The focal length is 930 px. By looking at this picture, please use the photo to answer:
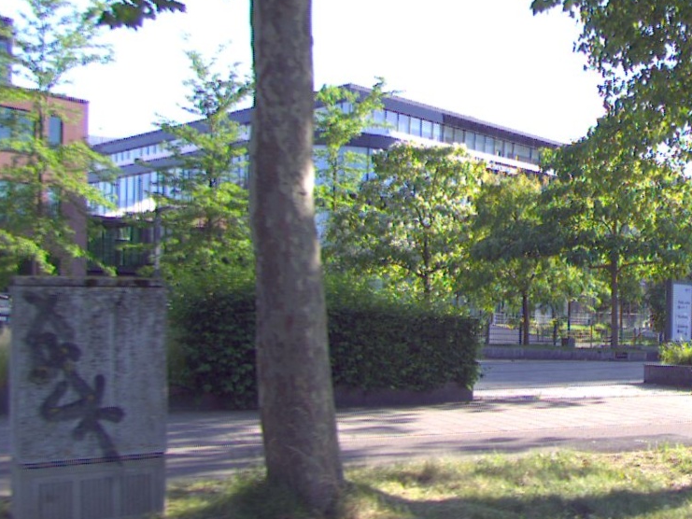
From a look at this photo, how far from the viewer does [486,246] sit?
27.0m

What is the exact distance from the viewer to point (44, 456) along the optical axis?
534 centimetres

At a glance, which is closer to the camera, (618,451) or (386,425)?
(618,451)

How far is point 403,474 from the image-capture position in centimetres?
672

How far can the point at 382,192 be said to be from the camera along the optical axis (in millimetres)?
34998

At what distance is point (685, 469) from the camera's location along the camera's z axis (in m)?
7.21

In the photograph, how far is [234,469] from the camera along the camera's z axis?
5659 mm

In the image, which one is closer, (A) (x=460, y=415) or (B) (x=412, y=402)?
(A) (x=460, y=415)

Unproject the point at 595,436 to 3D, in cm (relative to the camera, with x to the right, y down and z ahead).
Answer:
(258, 177, 929)

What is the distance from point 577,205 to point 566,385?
14.4 m

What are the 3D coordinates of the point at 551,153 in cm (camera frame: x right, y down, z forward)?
(646, -325, 2885)

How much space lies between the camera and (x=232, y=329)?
1205 cm

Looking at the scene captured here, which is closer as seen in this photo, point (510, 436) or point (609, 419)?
point (510, 436)

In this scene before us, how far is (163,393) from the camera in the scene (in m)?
5.60

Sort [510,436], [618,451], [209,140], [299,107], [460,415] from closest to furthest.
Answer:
[299,107]
[618,451]
[510,436]
[460,415]
[209,140]

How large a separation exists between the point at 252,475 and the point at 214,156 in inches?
1201

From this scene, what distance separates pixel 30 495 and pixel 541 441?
17.1 ft

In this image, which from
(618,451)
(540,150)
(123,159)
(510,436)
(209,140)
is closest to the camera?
(618,451)

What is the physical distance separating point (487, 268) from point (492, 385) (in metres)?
15.1

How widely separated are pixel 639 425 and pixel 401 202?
76.9 ft

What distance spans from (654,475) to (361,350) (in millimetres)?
6261

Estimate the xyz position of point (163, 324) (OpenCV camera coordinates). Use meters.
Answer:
(-1.00, 0.37, 5.61)

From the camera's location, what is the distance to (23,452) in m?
5.30
